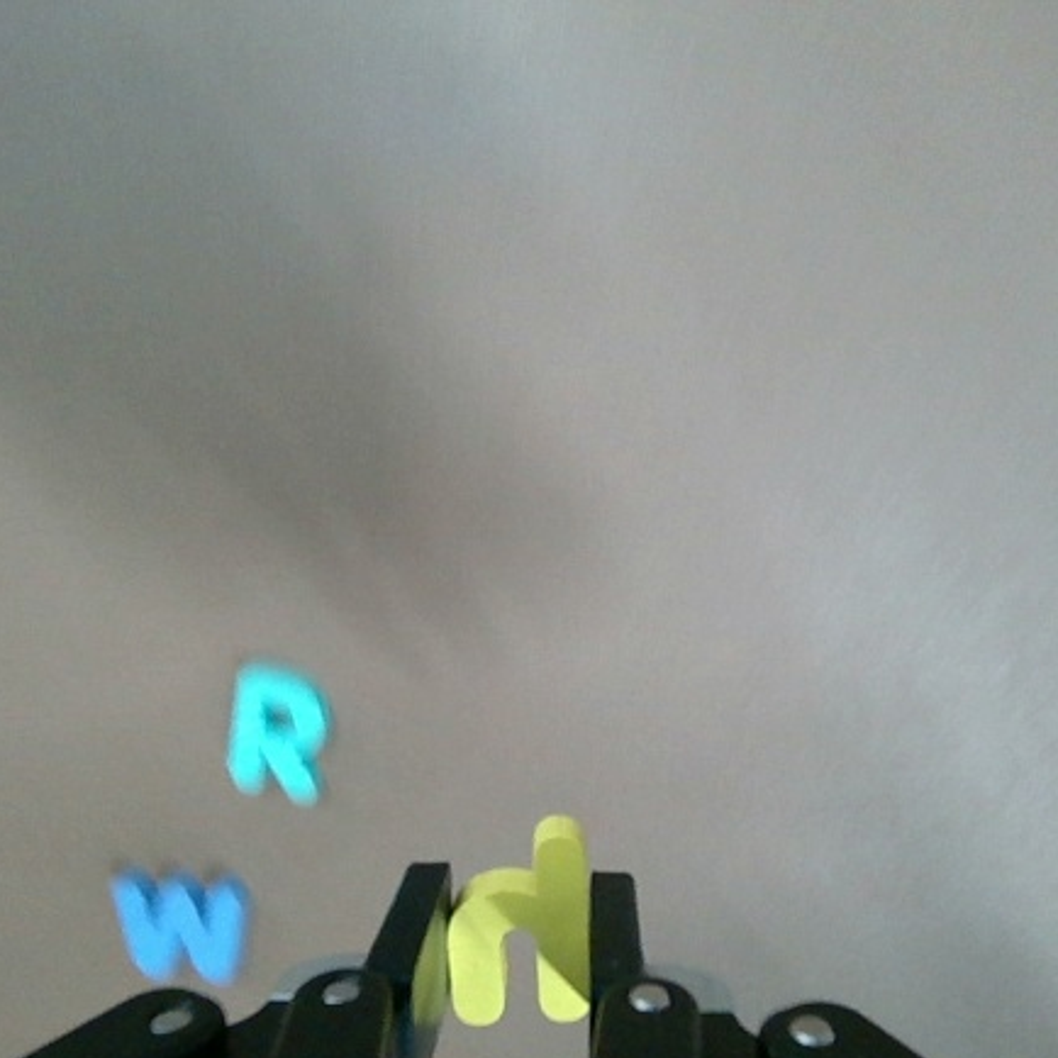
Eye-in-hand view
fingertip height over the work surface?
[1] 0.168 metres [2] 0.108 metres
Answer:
2
